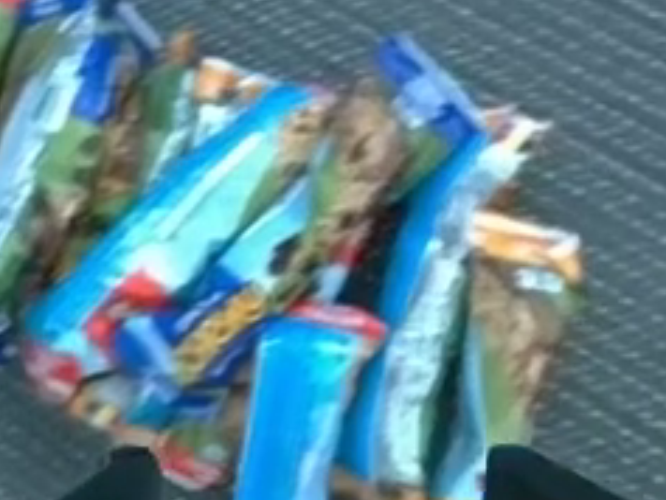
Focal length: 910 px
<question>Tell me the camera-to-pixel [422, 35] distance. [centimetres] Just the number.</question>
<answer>32.7</answer>
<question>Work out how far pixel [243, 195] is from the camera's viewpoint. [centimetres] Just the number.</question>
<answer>28.2</answer>
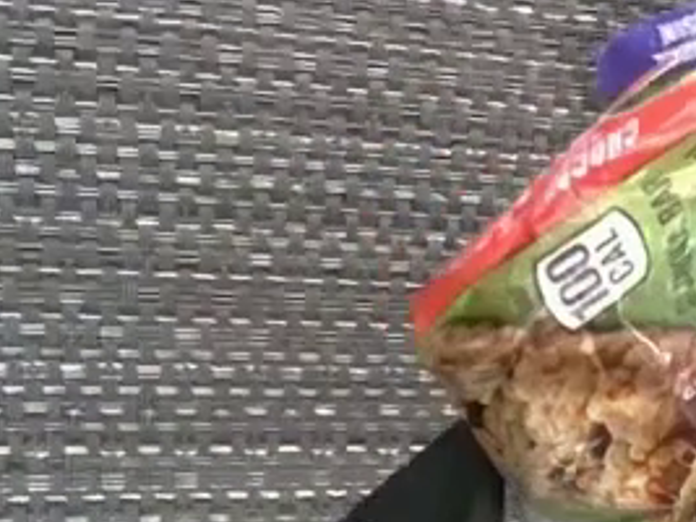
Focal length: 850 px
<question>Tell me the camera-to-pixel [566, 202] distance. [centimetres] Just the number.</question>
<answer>8.4</answer>
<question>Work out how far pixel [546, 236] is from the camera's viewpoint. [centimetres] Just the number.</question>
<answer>8.3</answer>
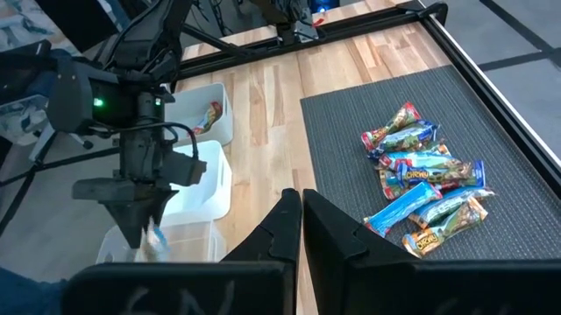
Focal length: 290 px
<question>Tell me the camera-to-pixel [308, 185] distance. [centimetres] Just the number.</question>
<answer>55.3</answer>
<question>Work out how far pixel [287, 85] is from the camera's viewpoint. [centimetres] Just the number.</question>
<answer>75.1</answer>
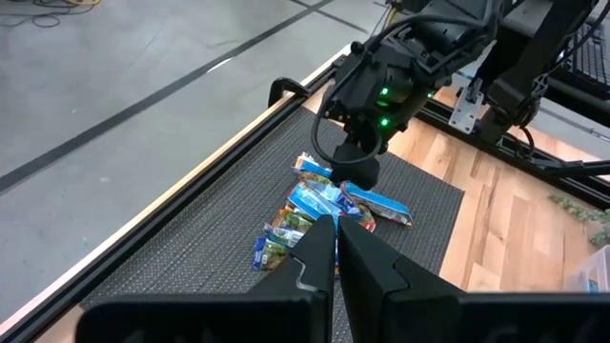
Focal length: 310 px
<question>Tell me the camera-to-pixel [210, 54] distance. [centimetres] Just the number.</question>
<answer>214.4</answer>
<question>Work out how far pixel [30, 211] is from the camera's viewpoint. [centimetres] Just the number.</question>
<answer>123.5</answer>
